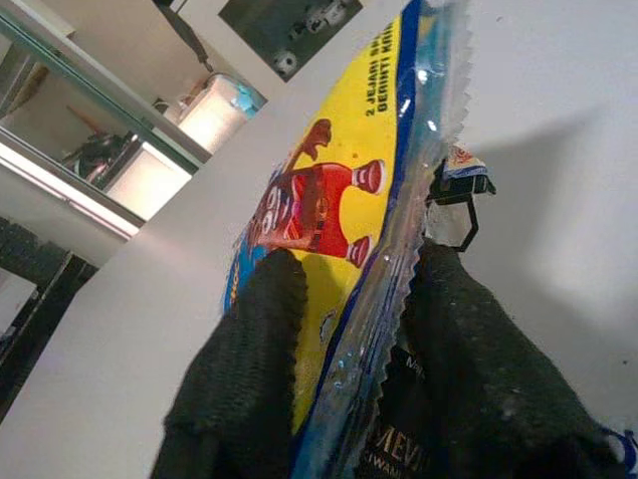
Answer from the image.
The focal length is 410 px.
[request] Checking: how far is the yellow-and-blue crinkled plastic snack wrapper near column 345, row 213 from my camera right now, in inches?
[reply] Close to 3.8 inches.
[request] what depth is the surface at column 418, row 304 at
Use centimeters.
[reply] About 8.5 centimeters.
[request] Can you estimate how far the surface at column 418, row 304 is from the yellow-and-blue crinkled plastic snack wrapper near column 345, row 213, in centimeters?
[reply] About 2.7 centimeters apart.
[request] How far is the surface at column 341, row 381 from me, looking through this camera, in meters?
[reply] 0.078 meters.
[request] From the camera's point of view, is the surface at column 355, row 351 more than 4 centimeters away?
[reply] Yep.
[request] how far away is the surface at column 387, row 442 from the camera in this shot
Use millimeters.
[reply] About 81 millimeters from the camera.
